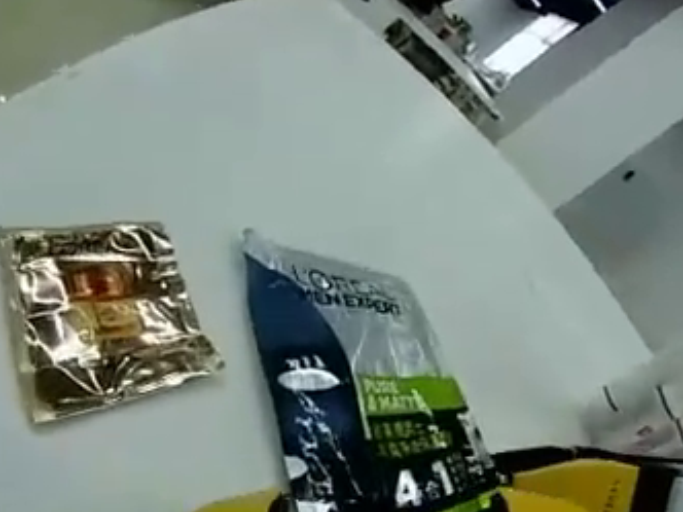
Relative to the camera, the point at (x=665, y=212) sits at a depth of 259.0 centimetres.
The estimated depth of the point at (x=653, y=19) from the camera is 190.0 centimetres.
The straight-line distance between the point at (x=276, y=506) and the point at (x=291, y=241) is 13.3 centimetres.
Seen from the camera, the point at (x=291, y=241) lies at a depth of 20.6 centimetres.
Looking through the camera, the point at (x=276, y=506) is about 9.0 centimetres away.
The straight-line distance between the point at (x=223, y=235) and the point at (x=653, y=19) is 301.2 centimetres.
